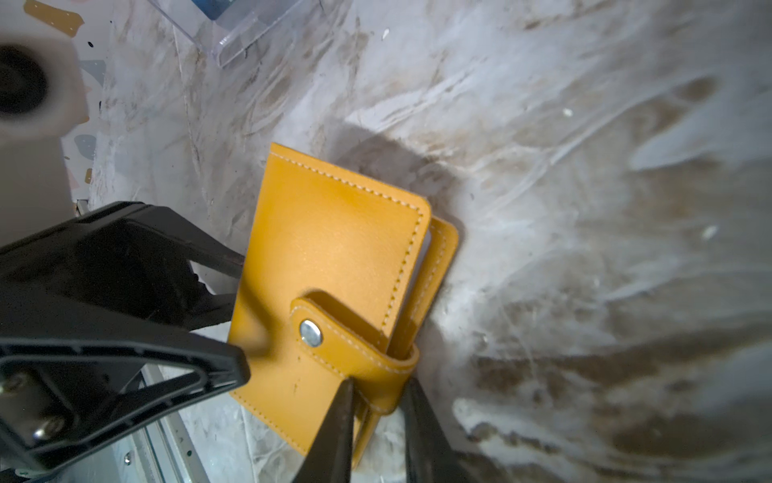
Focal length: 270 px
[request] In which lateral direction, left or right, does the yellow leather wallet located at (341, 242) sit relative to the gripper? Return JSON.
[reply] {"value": "left"}
